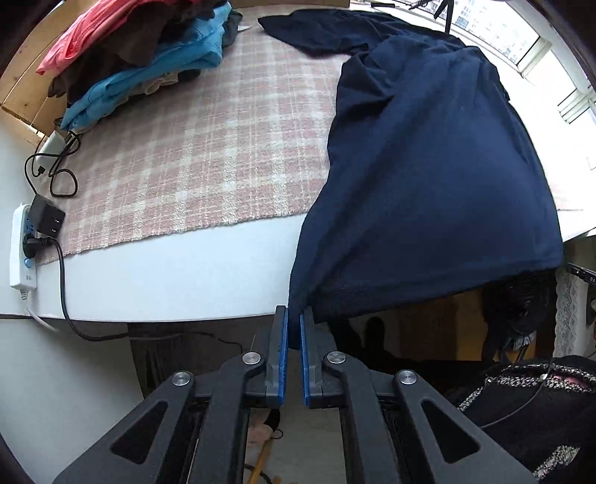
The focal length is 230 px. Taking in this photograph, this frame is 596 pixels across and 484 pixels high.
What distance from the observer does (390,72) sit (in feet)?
0.685

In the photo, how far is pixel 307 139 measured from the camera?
0.622 ft

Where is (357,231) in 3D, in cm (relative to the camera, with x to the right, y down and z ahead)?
(4.4, -1.5, 15.8)

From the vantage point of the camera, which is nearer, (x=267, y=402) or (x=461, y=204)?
(x=267, y=402)

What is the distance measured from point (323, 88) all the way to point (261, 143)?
10.6 cm

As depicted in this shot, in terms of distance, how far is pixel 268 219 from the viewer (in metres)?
0.175

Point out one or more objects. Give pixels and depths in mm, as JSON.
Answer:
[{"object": "dark navy knit garment", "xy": [428, 179], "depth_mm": 178}, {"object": "white bench", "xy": [179, 268], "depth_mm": 165}]

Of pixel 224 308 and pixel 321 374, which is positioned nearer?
pixel 321 374

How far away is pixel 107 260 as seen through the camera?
0.531ft

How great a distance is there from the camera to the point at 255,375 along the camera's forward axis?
0.226ft

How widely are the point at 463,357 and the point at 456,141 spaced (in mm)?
665

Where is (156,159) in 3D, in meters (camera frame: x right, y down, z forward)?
(-0.135, -0.090, 0.180)

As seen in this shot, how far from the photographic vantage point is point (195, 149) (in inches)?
7.22

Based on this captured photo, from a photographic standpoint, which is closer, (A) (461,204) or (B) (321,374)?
(B) (321,374)

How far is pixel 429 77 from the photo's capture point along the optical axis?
0.205 metres

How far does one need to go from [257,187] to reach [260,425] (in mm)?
835

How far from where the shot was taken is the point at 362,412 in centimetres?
4.8

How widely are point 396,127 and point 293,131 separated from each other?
0.101m
